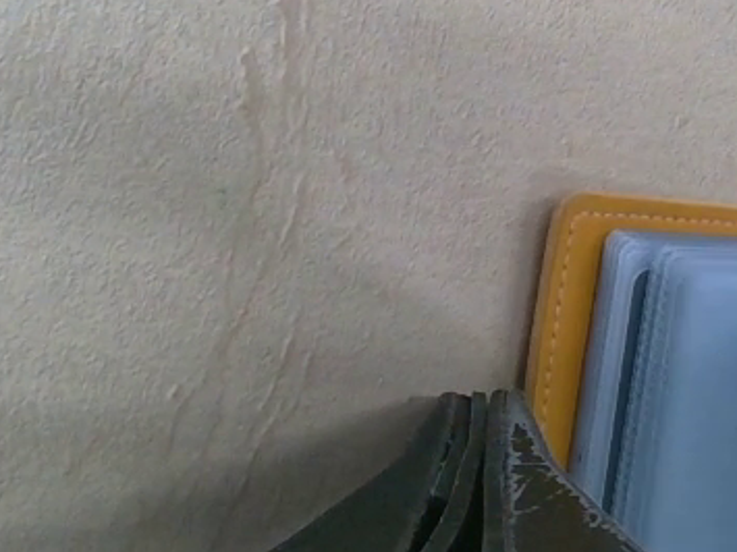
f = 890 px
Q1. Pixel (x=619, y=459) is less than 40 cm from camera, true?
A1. yes

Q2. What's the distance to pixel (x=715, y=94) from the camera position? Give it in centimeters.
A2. 15.7

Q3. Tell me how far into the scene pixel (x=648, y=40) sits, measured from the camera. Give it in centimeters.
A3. 15.0

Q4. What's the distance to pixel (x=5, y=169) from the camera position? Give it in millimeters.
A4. 124

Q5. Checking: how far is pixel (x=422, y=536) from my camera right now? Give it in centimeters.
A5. 8.5

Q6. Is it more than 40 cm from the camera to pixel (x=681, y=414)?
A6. no

